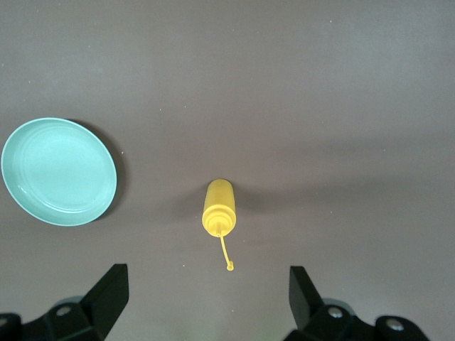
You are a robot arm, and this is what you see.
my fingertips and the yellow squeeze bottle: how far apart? 21.2 cm
